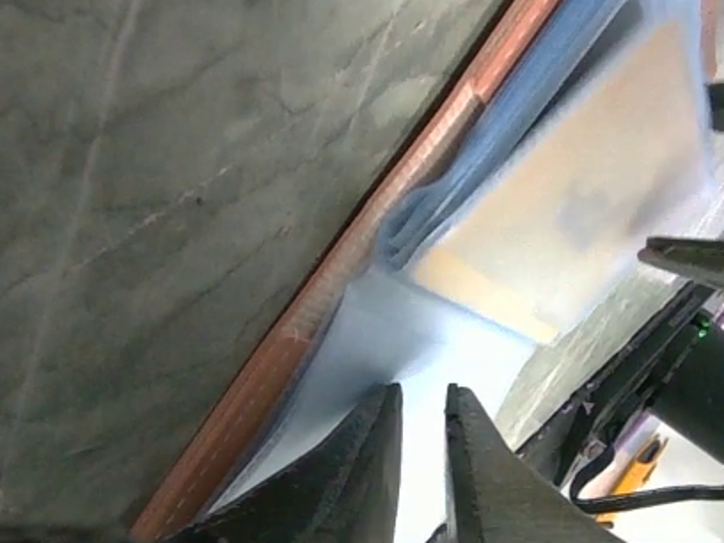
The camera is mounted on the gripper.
Is the spot at (107,22) in front of the spot at (16,444), as seen from the camera? Yes or no? yes
From where this photo was taken, how far away is the spot at (116,52)? 7.0 cm
How far off is the spot at (495,400) from whoever took this picture? 20.3 cm
what is distance of the spot at (226,306) to the camera 10.2 cm
For the log: distance between the spot at (116,52) and the spot at (495,400)? 15.5 cm
Camera-to-spot at (499,494) range? 8.7 cm
Report the depth value at the spot at (93,417). 9.5 cm
